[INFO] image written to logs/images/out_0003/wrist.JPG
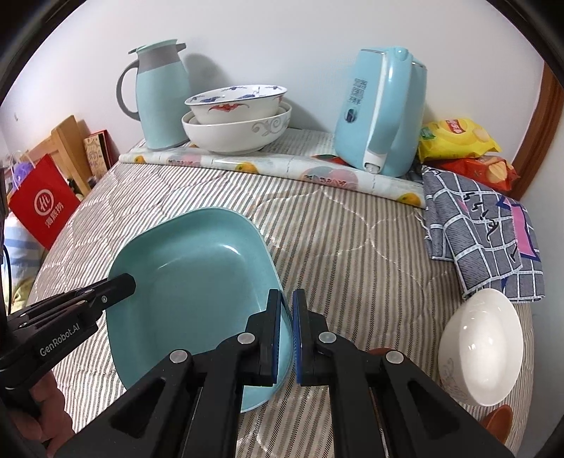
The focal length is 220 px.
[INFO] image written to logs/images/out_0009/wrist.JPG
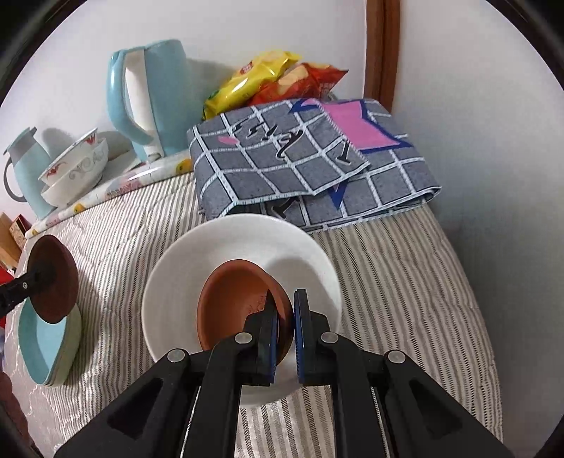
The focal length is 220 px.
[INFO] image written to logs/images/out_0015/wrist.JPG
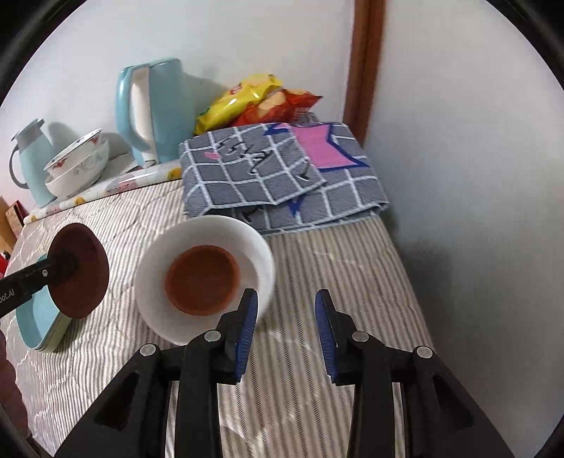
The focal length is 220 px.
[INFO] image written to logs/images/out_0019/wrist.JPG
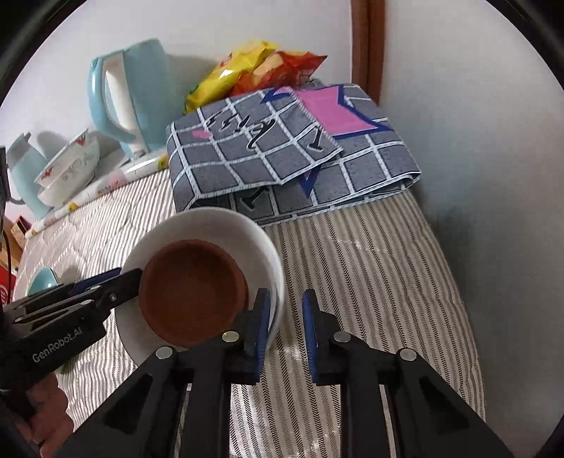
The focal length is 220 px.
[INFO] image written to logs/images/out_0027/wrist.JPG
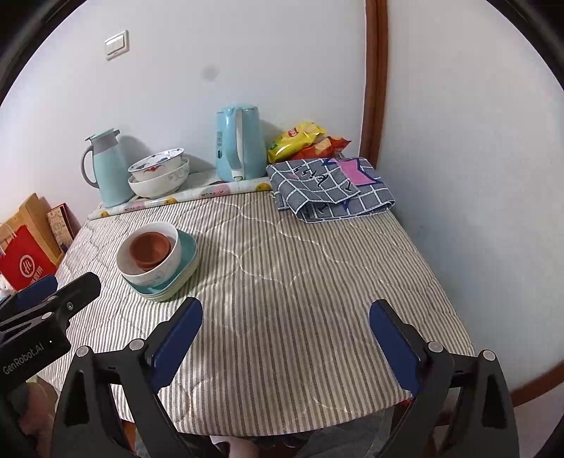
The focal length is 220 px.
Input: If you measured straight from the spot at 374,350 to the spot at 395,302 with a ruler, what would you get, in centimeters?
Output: ~8.9 centimetres
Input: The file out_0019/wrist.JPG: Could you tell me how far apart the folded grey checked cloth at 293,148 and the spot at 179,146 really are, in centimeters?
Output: Somewhere around 12.2 centimetres.
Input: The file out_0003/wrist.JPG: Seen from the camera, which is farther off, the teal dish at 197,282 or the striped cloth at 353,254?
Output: The striped cloth is the farther one.
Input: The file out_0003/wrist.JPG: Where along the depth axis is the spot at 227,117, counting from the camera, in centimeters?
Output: It's roughly 27.2 centimetres from the lens.
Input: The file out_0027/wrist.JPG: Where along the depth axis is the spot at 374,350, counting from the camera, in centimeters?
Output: Estimated at 25.1 centimetres.
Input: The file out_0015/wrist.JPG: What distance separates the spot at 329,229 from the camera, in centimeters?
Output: 26.9 centimetres from the camera.
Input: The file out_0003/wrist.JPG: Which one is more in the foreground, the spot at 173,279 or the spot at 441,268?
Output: That would be the spot at 173,279.
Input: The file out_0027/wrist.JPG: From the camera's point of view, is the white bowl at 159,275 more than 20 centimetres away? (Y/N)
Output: Y
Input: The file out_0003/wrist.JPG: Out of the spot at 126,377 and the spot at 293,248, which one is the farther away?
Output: Probably the spot at 293,248.
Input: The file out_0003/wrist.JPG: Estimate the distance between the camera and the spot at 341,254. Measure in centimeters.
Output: About 24.0 centimetres from the camera.
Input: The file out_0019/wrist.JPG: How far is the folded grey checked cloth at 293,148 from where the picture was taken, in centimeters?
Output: It's 21.4 centimetres away.
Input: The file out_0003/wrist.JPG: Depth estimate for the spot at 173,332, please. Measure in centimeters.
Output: Approximately 13.9 centimetres.
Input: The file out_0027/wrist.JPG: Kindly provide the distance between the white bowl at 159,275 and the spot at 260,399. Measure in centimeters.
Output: Close to 21.9 centimetres.
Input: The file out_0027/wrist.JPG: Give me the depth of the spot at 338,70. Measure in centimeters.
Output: That's 51.1 centimetres.
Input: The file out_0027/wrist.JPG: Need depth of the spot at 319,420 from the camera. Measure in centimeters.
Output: The camera is 18.9 centimetres from the spot at 319,420.
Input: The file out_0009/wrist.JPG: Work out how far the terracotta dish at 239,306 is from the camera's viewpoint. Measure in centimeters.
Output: It's about 12.9 centimetres away.
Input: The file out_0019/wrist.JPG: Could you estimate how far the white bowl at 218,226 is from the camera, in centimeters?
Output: That's 14.3 centimetres.
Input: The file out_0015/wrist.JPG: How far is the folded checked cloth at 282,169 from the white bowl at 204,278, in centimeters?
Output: ~17.5 centimetres
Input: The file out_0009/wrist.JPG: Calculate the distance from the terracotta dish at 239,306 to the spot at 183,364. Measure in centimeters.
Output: Roughly 6.9 centimetres in a straight line.
